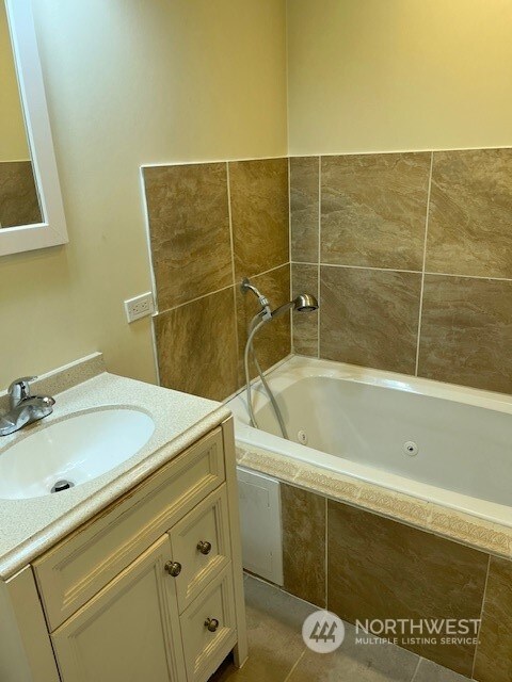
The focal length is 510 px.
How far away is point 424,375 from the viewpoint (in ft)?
7.31

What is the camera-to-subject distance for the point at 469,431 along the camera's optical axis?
2100 millimetres

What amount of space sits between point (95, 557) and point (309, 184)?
1.74 meters

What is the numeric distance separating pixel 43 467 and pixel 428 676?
1261mm

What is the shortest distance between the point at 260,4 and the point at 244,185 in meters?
0.66

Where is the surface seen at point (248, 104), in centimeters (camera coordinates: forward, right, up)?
(194, -3, 89)

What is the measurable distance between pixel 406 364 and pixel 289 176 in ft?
3.21

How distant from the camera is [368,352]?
7.63 ft

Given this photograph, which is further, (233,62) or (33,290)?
(233,62)

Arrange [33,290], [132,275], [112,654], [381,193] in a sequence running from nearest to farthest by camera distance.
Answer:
1. [112,654]
2. [33,290]
3. [132,275]
4. [381,193]

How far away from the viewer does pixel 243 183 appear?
1980 mm

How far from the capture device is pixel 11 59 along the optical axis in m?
1.19

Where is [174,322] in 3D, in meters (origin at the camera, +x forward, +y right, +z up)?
(1.77, -0.28, 0.06)

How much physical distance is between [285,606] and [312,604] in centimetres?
9

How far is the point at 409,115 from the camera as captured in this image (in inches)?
76.4

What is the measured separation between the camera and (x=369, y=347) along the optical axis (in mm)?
2316

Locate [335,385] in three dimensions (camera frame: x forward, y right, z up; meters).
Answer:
(2.34, 0.36, -0.20)

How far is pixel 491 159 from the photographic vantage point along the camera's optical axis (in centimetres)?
183

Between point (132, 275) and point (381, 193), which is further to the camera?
point (381, 193)

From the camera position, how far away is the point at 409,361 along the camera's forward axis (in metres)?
2.24

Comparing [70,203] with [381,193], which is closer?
[70,203]

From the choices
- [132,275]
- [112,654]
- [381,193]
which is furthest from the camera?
[381,193]

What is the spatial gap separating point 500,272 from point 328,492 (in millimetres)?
1077
